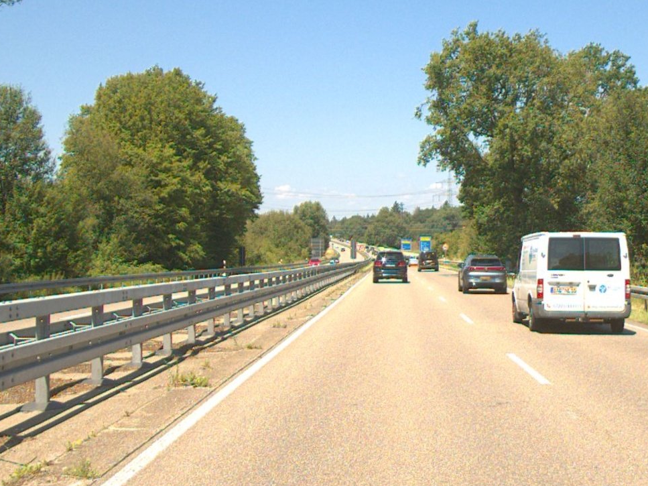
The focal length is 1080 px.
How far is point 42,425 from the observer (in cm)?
1034

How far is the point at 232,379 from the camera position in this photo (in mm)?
13883

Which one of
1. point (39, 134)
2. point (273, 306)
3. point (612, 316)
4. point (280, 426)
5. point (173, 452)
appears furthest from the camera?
point (39, 134)

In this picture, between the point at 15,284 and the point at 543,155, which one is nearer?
the point at 15,284

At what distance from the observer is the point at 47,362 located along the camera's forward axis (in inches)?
386

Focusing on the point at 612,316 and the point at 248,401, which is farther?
the point at 612,316

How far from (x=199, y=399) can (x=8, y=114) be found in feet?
158

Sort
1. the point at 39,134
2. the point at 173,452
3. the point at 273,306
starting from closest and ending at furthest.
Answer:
the point at 173,452
the point at 273,306
the point at 39,134

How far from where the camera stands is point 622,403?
37.1 feet

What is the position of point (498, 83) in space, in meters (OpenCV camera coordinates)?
(11.72, -10.23, 72.06)

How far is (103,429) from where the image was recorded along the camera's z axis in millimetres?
9882

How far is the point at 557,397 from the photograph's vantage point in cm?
1193

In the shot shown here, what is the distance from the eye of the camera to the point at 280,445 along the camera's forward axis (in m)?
8.93

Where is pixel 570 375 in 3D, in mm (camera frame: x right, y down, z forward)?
(3263, 1677, 14128)

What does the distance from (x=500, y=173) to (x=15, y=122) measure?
34.5 m

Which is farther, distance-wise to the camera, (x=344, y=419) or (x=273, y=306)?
(x=273, y=306)

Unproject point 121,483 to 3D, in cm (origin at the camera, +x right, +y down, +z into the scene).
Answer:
(-136, 155, 748)

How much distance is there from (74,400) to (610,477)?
256 inches

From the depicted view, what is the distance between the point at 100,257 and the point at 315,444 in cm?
6213

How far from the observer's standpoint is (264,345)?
19.3 meters

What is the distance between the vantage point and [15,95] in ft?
189

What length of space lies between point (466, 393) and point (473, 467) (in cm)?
439

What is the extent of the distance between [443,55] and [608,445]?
71.0 metres
